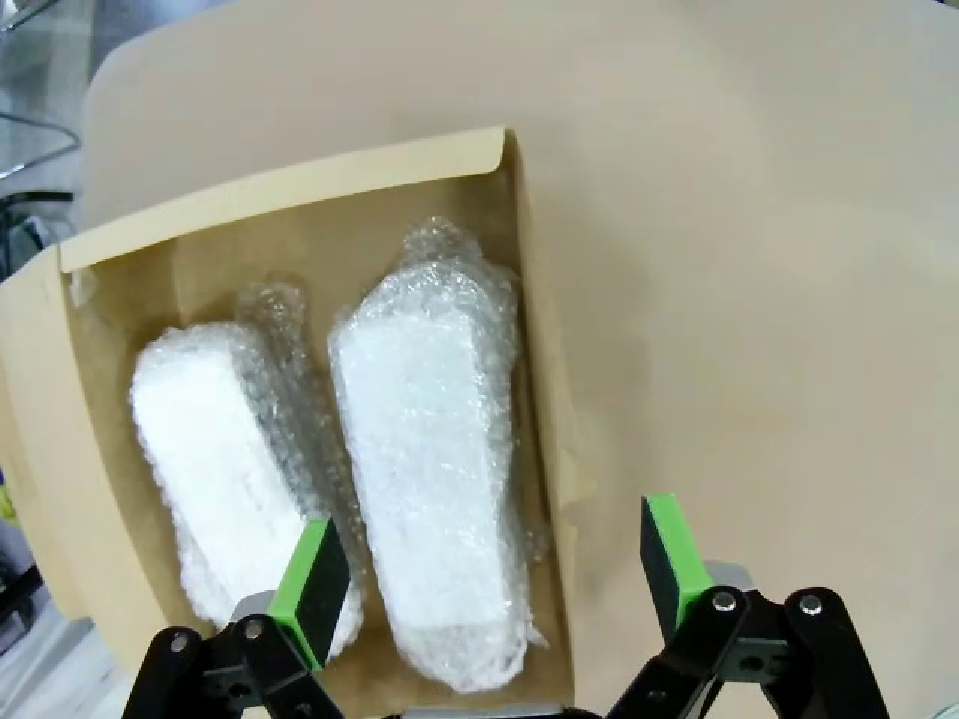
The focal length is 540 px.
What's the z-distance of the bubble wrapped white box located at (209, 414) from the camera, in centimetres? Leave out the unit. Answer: 18.7
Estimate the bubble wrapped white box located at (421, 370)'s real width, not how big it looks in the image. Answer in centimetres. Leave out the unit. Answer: 5.7
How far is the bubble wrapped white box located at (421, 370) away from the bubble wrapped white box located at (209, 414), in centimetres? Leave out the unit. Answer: 8.5
